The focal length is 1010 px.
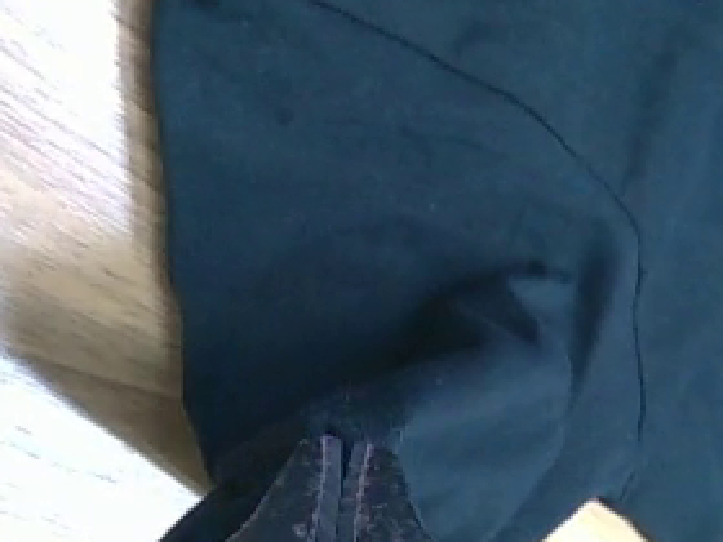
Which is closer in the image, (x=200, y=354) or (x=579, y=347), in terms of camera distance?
(x=200, y=354)

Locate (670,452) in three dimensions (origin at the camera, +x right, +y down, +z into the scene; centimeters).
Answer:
(9.5, 5.6, 30.4)

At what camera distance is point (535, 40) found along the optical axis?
0.224 meters

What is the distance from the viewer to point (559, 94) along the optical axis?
0.232 meters

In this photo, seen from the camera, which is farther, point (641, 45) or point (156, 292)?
point (641, 45)

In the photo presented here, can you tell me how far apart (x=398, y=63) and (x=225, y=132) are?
0.040 m

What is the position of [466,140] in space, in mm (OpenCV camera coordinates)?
(23, -28, 223)

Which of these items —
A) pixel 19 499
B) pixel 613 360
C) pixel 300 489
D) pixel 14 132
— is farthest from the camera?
pixel 613 360

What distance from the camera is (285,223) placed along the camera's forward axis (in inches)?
8.08

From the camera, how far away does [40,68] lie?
17.2 centimetres

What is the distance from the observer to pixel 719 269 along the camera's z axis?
0.287m

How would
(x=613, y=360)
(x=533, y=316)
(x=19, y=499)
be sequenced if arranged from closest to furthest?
(x=19, y=499)
(x=533, y=316)
(x=613, y=360)

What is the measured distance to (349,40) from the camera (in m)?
0.200

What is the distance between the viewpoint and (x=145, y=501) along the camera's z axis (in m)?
0.210

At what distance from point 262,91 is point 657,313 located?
138mm

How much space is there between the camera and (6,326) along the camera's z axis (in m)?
0.183

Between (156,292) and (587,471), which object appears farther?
(587,471)

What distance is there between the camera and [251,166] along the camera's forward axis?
7.75 inches

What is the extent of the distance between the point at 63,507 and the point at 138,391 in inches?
1.09

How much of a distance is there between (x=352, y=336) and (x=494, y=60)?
67mm

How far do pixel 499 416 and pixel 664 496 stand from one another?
0.111 meters

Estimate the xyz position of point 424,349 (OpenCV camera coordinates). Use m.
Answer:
(0.014, 0.018, 0.229)
